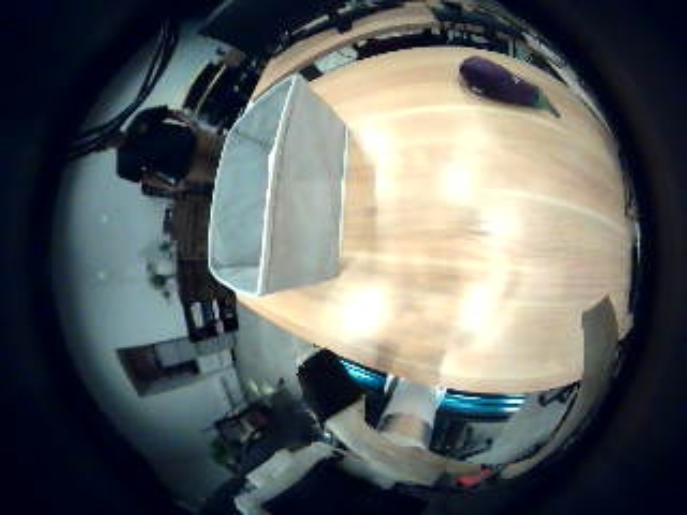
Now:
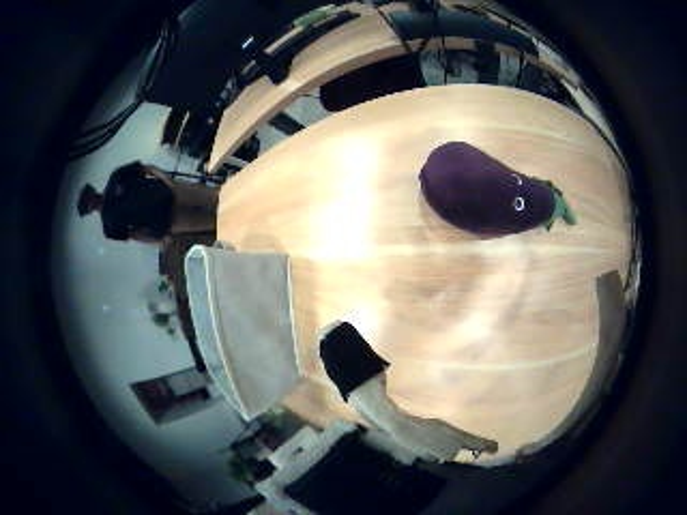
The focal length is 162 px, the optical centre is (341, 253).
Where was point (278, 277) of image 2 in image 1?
[339, 138]
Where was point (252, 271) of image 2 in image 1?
[323, 114]
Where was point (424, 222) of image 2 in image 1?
[466, 95]
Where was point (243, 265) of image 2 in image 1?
[317, 105]
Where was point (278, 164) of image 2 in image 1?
[336, 79]
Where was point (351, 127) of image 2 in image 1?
[404, 58]
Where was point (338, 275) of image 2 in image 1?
[403, 127]
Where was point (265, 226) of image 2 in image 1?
hidden
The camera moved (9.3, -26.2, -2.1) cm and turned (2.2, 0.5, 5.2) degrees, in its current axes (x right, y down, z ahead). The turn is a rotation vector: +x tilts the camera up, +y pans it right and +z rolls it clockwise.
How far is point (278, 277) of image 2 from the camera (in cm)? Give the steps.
Match in image 1: (339, 138)
Lens distortion: too large to triangulate
Depth: about 29.4 cm
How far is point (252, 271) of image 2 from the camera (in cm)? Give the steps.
Match in image 1: (323, 114)
Lens distortion: too large to triangulate
Depth: about 24.8 cm
